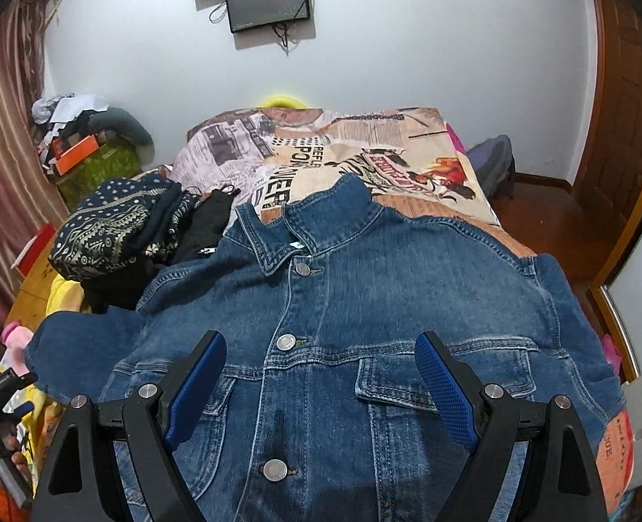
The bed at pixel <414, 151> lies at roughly 60.2 centimetres from the camera.
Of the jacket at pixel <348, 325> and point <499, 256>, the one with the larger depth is point <499, 256>.
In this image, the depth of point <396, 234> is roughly 28.3 centimetres.
